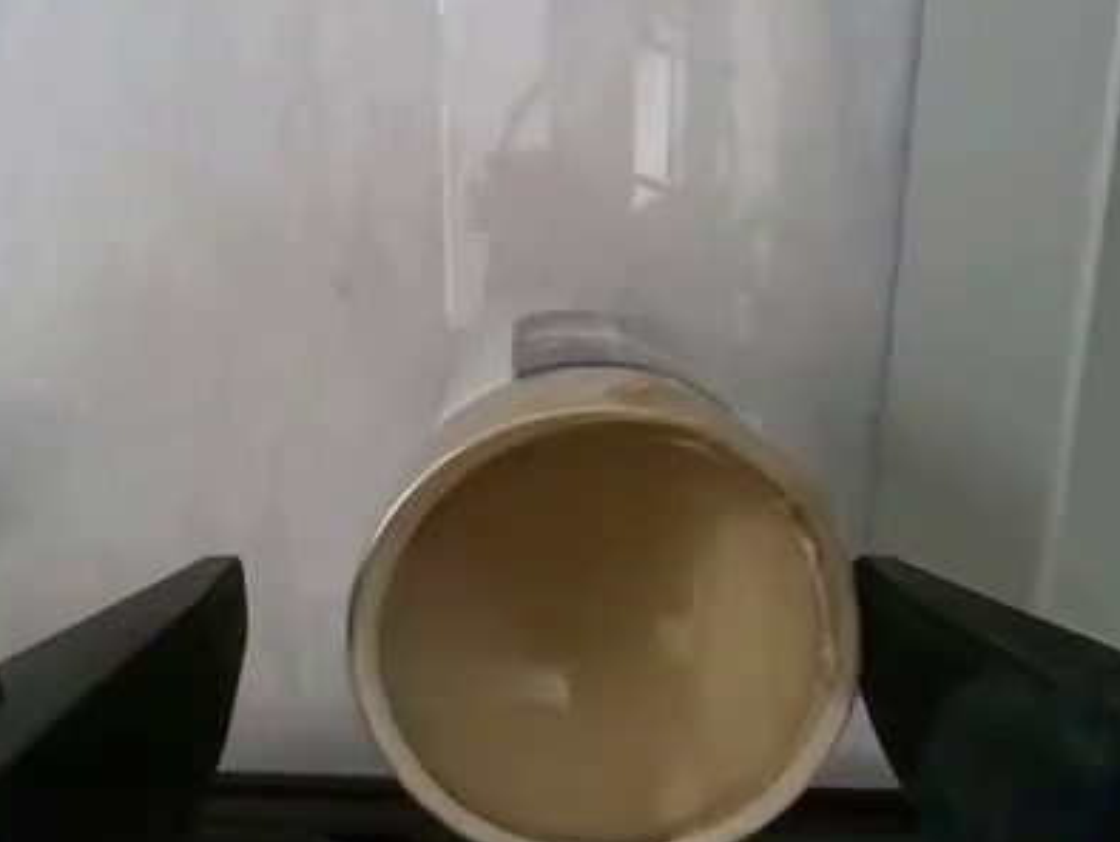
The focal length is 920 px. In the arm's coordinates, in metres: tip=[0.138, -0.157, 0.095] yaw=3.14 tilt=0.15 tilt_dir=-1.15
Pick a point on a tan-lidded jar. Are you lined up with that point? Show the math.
Tan-lidded jar: at (601, 635)
Where the gripper would land: (556, 593)
Offset right in the image ≈ 0.006 m
Offset up in the image ≈ -0.006 m
Image right, in the arm's axes = (cos(yaw), sin(yaw)) = (cos(3.14), sin(3.14)) = (-1.000, 0.002)
Image up, in the arm's axes = (-sin(yaw), cos(yaw)) = (-0.002, -1.000)
Move = offset right * image right + offset up * image up = 0.006 * (-1.000, 0.002) + (-0.006) * (-0.002, -1.000) = (-0.006, 0.006) m
New position = tip + move = (0.138, -0.157) + (-0.006, 0.006) = (0.132, -0.151) m
Length of the move = sqrt((-0.006)^2 + 0.006^2) = 0.008 m
Lined up (within 0.02 m)? 0.008 < 0.02, so yes
